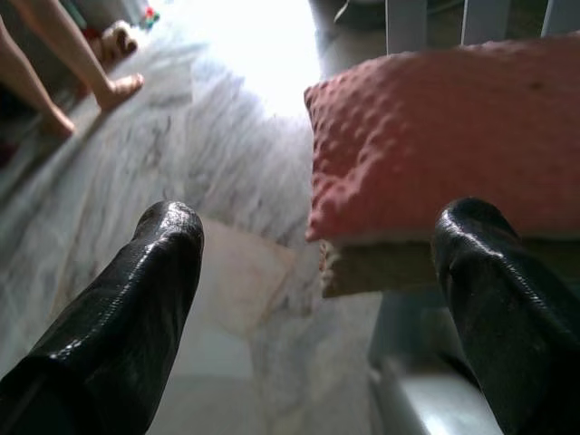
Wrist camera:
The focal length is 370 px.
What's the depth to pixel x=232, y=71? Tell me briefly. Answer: Somewhere near 134.0 cm.
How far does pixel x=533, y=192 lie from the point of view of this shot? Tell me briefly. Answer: Maybe 29.9 cm.
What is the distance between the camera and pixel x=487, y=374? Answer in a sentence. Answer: I'd say 7.5 cm.
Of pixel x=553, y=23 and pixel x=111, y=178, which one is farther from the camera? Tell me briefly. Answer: Pixel x=111, y=178, by depth.
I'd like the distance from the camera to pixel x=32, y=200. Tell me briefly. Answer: About 114.9 cm from the camera.
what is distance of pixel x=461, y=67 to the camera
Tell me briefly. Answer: 36.7 cm.
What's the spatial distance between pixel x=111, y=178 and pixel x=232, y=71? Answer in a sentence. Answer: That's roughly 57.6 cm.
